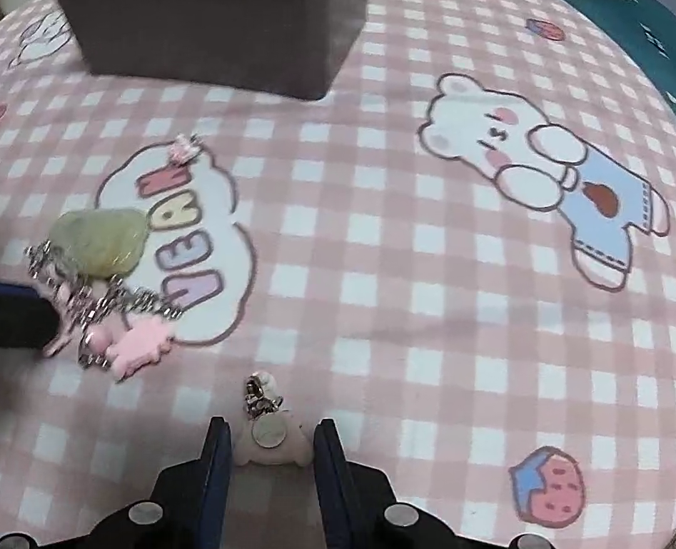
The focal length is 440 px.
Nearer to camera: point x=140, y=515, or point x=467, y=73?
Answer: point x=140, y=515
does point x=23, y=330 sit closer to the lens than point x=442, y=198 does
Answer: yes
Point x=281, y=149 or point x=480, y=395: which one is nearer the camera?
Answer: point x=480, y=395
